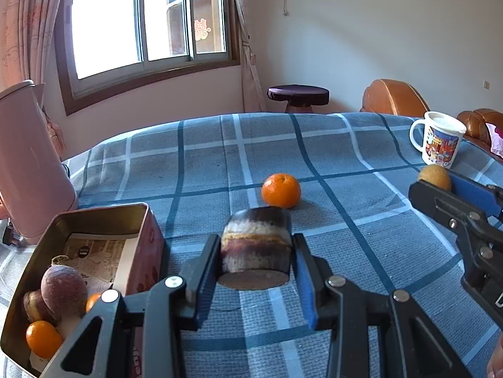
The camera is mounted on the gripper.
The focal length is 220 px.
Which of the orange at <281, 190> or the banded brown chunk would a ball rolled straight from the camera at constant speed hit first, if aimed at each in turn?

the banded brown chunk

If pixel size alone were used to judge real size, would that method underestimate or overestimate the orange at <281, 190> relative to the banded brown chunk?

underestimate

